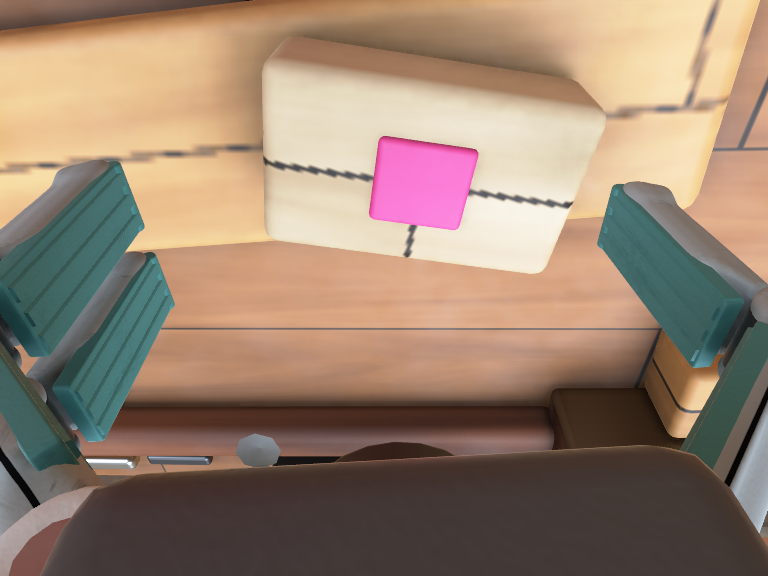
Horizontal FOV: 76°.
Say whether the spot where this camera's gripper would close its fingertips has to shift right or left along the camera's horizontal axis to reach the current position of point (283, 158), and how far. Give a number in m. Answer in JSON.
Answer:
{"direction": "left", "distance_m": 0.029}

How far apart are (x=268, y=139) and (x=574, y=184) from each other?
0.094m

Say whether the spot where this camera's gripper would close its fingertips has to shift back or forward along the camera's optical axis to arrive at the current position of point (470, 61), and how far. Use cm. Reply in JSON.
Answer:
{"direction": "forward", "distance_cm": 3.2}

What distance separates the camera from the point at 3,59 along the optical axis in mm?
168

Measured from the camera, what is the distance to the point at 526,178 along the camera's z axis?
0.151 m

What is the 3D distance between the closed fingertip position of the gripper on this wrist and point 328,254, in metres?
0.111

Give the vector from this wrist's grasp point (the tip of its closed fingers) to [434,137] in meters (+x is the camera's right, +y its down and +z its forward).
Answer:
(0.016, -0.027, 0.012)

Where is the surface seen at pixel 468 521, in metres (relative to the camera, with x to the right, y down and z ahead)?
(0.004, 0.010, 0.021)

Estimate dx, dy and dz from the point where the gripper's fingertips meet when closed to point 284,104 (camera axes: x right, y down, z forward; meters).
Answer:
(-0.026, -0.035, 0.008)

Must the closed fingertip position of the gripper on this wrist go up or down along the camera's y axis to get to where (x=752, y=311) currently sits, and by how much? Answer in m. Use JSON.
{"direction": "down", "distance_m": 0.021}

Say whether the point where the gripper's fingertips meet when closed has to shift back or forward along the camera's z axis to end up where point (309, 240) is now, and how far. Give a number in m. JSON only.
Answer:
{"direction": "forward", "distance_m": 0.036}

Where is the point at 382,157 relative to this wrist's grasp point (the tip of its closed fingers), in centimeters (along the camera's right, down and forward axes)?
(0.1, -2.2, 1.4)

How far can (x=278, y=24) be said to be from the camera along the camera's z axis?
15.9cm

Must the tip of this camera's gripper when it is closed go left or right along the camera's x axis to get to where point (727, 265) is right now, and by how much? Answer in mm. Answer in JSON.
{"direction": "right", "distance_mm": 68}

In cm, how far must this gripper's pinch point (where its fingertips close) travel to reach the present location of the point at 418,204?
2.8

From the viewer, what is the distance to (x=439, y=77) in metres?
0.141

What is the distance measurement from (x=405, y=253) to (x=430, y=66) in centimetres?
5.9

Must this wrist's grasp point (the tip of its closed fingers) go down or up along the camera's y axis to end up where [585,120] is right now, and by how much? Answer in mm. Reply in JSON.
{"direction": "up", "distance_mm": 31}

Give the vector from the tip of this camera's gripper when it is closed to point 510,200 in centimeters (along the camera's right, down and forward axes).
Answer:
(4.1, -1.1, 2.4)
